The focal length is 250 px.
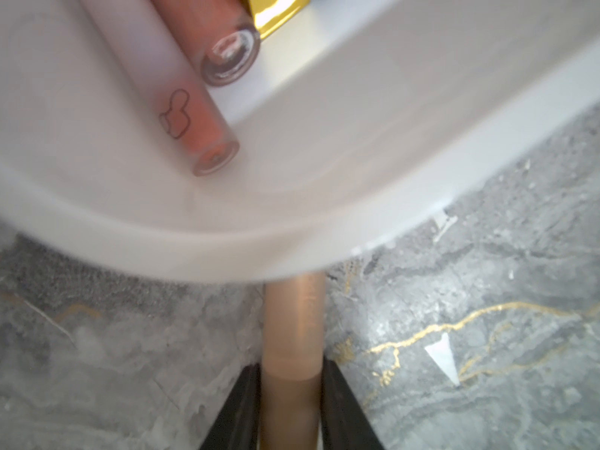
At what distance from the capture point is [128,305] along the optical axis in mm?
93

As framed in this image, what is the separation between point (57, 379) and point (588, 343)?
20.1cm

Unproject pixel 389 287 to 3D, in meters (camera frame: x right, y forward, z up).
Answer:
(0.033, 0.094, -0.022)

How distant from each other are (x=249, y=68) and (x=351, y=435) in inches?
4.18

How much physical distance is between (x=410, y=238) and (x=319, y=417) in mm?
64

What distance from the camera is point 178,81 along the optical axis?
69mm

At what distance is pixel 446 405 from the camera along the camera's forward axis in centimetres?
9.5

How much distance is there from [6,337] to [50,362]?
0.064ft

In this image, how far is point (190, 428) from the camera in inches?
3.70

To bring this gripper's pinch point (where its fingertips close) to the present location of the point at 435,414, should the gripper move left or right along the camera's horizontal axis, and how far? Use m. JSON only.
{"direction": "right", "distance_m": 0.055}

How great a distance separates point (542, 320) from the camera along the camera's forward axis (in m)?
0.10

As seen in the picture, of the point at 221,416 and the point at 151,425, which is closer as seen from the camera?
the point at 221,416

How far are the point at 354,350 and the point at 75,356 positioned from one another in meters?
0.11

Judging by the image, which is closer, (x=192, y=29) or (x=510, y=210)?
(x=192, y=29)

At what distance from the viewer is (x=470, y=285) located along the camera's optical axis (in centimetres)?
9.4

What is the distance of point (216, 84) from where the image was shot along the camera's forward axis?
8.4 centimetres

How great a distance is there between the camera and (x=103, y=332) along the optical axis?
3.67 inches

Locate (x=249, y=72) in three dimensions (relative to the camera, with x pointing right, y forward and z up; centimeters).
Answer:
(-1.8, 8.8, 5.0)

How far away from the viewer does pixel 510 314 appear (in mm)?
95

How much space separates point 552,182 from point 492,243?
0.03m

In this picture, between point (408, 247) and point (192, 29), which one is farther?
point (408, 247)

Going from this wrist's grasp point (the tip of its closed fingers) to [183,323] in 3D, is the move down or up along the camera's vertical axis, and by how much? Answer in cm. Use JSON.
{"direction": "up", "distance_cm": 1.7}

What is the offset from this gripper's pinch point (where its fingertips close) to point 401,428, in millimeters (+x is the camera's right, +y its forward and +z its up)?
(42, 1, -20)

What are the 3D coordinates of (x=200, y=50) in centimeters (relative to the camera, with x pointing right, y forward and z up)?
(-2.8, 7.0, 4.5)

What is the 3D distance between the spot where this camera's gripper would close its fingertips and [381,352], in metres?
0.04
